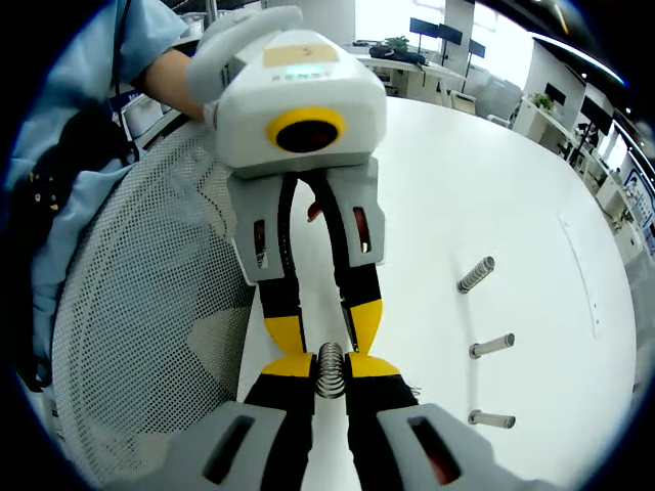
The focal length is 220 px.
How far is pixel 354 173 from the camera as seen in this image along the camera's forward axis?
0.12 meters

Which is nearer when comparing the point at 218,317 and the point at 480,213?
the point at 218,317

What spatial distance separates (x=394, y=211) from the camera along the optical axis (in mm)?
273

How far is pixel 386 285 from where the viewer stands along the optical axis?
21.9cm

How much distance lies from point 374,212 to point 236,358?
9.18 inches

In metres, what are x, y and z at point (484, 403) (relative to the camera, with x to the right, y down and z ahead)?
(0.159, 0.156, 0.141)

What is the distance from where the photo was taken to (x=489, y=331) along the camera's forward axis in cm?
18.3

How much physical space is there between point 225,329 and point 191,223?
13.4cm

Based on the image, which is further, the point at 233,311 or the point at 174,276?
the point at 233,311

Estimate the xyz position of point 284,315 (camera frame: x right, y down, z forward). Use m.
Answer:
(-0.028, 0.036, 0.122)

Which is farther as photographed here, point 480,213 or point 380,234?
point 480,213

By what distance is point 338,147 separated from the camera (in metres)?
0.09

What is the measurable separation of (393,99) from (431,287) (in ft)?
1.97

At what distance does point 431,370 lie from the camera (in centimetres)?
17.0

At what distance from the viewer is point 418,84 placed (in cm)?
174.6

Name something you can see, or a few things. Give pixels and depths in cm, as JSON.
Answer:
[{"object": "spring", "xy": [331, 371], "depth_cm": 9.7}]

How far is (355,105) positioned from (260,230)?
0.09 m

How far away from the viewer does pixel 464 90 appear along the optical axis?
2698 millimetres
